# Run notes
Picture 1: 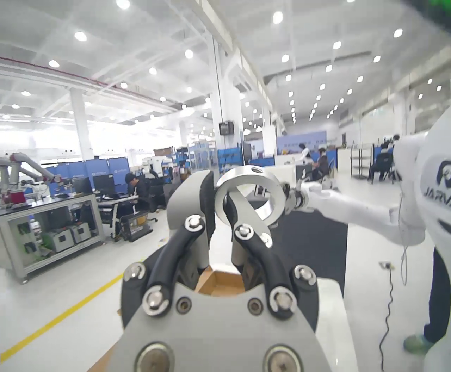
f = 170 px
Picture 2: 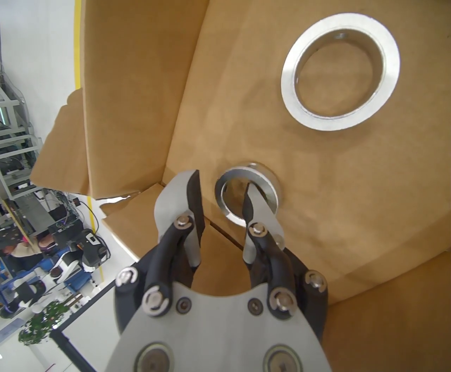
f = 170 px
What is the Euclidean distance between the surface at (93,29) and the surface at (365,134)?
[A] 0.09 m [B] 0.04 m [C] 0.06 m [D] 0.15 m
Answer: D
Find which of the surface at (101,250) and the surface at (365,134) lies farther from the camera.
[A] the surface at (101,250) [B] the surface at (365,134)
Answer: A
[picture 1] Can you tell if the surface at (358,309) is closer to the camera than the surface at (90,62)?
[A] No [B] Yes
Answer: B
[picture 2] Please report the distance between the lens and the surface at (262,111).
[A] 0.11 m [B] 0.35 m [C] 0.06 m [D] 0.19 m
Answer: A
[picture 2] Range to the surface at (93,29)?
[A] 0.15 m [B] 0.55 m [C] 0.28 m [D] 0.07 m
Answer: D
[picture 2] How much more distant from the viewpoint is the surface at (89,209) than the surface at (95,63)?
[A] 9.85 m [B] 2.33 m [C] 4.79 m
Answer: B
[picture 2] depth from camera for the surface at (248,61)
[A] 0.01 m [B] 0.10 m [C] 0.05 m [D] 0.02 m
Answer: B
